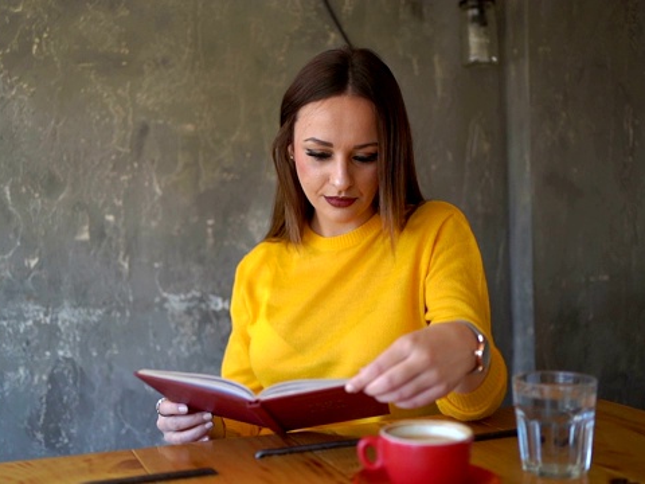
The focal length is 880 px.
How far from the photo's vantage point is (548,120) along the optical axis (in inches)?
116

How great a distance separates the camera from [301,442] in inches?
53.5

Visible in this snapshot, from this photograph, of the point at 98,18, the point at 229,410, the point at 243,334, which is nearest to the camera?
the point at 229,410

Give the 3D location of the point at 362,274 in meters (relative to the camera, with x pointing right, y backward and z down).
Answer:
(0.08, -1.77, 0.07)

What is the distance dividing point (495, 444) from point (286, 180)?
81 cm

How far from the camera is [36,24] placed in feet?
8.45

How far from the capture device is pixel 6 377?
2.57 metres

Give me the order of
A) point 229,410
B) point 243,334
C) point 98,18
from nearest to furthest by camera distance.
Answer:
1. point 229,410
2. point 243,334
3. point 98,18

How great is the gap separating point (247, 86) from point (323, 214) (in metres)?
1.05

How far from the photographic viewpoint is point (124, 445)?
2.70m

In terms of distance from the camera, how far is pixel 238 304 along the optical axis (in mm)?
1870

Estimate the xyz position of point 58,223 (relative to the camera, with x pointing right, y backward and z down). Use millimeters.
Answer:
(-787, -2622, -54)

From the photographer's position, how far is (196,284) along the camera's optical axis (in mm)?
2774

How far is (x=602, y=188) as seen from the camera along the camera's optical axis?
301 cm

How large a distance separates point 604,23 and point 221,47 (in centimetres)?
129

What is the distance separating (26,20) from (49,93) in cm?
22

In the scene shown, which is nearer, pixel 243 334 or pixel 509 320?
pixel 243 334

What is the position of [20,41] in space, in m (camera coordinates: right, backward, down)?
(-0.88, -2.56, -0.58)

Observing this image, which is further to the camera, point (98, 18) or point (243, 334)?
point (98, 18)

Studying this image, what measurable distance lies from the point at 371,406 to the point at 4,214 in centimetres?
164

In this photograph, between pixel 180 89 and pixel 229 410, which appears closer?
pixel 229 410

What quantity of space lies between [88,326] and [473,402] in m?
1.54

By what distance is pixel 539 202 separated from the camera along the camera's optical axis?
116 inches
